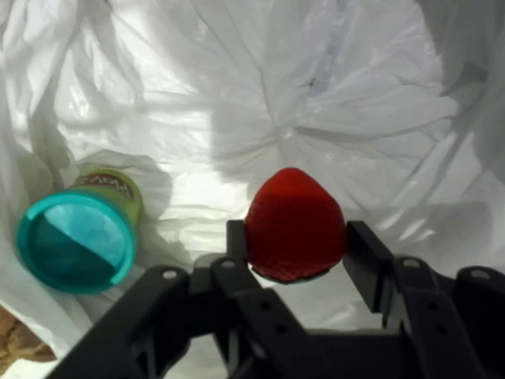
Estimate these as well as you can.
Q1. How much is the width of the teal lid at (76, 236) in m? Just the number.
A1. 0.049

